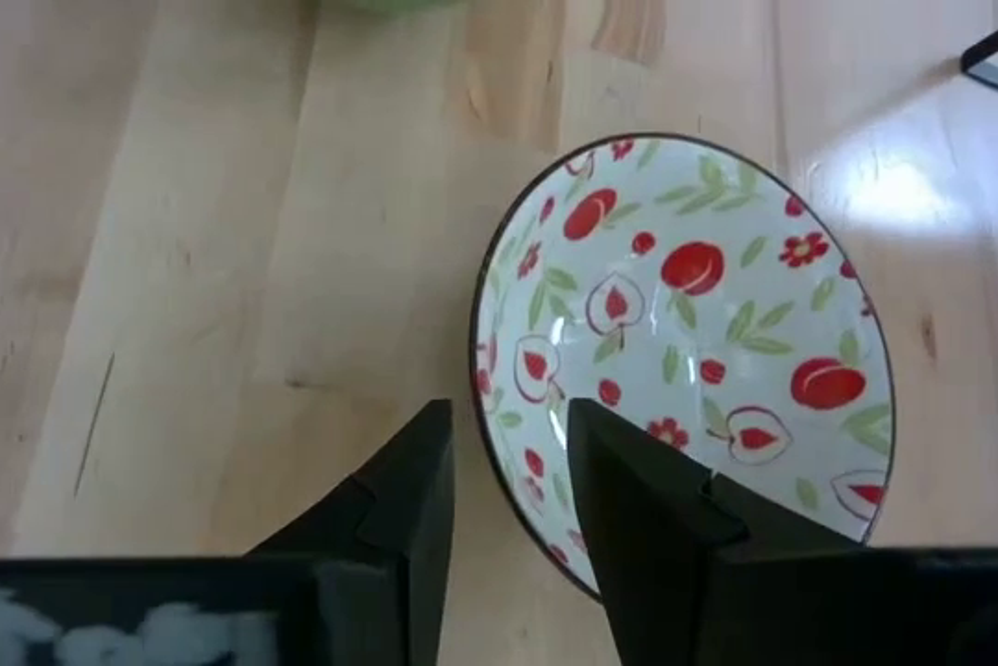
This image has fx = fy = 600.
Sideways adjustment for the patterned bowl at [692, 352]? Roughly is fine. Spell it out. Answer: right: sixty-two millimetres
